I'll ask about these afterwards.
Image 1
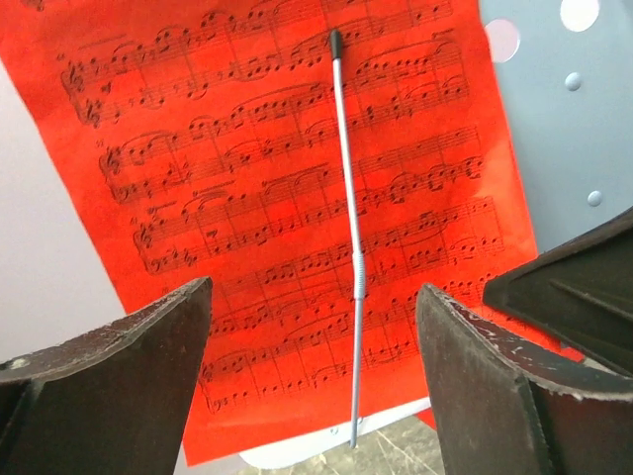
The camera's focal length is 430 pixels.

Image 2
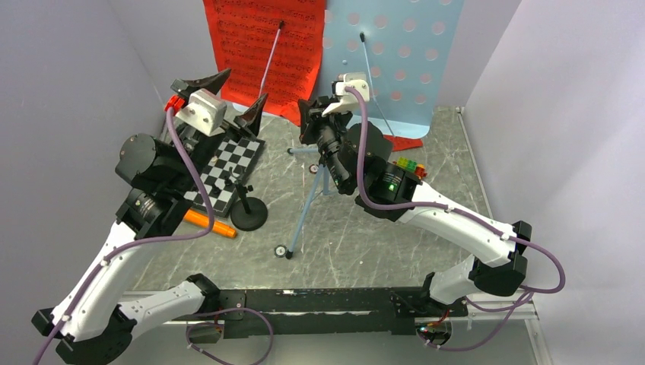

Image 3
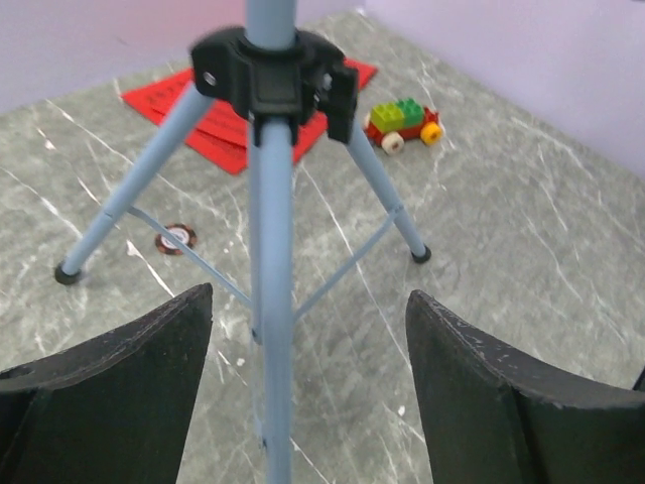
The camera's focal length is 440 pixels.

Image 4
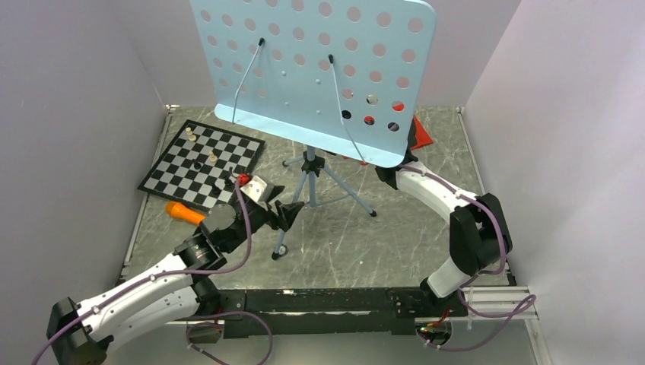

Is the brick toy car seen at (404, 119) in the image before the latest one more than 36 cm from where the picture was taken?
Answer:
Yes.
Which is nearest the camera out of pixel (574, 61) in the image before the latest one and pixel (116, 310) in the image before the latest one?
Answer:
pixel (116, 310) in the image before the latest one
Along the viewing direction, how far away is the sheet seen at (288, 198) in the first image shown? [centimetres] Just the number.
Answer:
20.8
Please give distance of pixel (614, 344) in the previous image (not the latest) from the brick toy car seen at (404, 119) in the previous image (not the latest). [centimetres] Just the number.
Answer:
34.5
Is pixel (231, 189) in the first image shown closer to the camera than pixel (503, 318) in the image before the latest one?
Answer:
Yes.
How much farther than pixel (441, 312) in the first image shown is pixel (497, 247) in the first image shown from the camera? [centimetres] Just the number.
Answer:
10.3
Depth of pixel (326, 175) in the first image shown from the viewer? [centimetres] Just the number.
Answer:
20.6
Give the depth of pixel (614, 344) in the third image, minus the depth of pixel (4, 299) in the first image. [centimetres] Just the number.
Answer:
20.9
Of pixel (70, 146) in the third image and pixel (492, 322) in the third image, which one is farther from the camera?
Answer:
pixel (70, 146) in the third image
